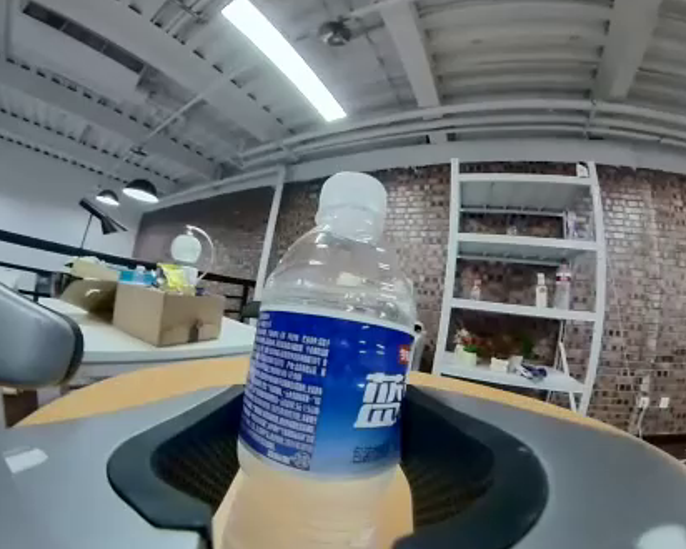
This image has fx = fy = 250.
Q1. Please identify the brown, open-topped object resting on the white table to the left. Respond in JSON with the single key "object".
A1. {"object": "cardboard box"}

Q2. What is the Euclidean distance between the white shelf @ <523, 278> and pixel <508, 227>?
A2. 0.45 metres

Q3. From the camera's viewpoint, is pixel <235, 243> closer in than pixel <119, 238>?
A3. yep

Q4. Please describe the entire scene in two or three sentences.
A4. In the foreground, a transparent plastic bottle with a blue label stands between the dark pads of a grey gripper, with a round wooden surface behind it. On the left, a white table holds a cardboard box filled with assorted items, while a white shelving unit with several items stands against a brick wall on the right. The ceiling above has exposed beams and pipes and a bright linear light.

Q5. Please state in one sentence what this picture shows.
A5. The picture shows a clear plastic bottle positioned between the dark pads of a gripper, above a round wooden surface in an industrial-style room.

Q6. Please determine whether pixel <415, 175> is closer to the camera than pixel <124, 278>.
A6. nope

Q7. Can you tell if pixel <173, 212> is closer to the camera than the white shelf @ <523, 278>?
A7. nope

